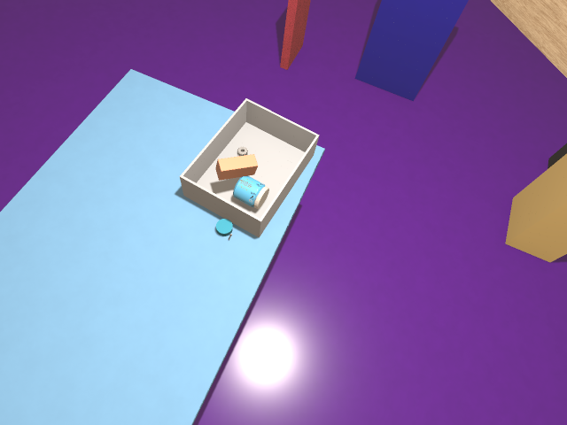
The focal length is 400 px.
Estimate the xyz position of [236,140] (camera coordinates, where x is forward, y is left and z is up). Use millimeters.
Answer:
(1508, 174, 270)

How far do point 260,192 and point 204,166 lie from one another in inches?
9.26

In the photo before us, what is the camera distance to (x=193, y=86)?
7.984 ft

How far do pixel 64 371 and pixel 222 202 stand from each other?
0.636m

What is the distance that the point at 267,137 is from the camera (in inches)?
60.17

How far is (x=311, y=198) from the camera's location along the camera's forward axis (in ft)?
7.054

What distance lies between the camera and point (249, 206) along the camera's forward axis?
4.533ft

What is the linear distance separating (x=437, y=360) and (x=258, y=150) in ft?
4.064

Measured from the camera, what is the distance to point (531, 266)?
2.099 metres

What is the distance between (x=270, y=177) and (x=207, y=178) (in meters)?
0.222

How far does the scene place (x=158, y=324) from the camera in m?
1.172

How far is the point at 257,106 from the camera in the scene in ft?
4.750

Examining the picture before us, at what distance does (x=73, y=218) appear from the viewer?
1298 mm

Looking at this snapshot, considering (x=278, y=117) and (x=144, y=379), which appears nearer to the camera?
(x=144, y=379)

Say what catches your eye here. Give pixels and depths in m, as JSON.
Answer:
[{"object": "block", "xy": [236, 166], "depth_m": 1.274}, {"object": "cap", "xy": [224, 227], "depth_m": 1.315}, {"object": "jar", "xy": [251, 191], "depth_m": 1.314}]

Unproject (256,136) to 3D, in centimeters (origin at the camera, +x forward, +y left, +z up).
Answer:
(152.5, 10.2, 28.7)

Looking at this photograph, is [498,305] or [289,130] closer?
[289,130]
